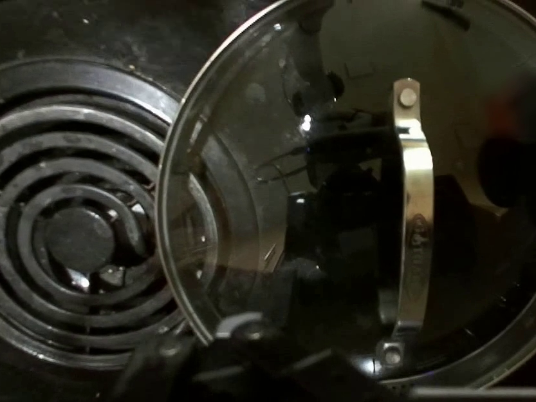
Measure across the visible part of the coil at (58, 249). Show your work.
Real size ≈ 15.0 cm
Edges: (45, 95), (69, 365)
Size in pixels = sqrt((69 - 45)^2 + (365 - 95)^2) = 271 px
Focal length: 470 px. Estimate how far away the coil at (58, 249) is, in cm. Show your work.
Depth = focal length * real size / size in pixels = 470 * 15.0 / 271 = 26.0 cm
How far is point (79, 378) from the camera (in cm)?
28.2
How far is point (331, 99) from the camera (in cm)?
23.3
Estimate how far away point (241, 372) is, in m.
0.11
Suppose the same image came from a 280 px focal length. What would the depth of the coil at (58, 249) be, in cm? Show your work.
Depth = focal length * real size / size in pixels = 280 * 15.0 / 271 = 15.5 cm
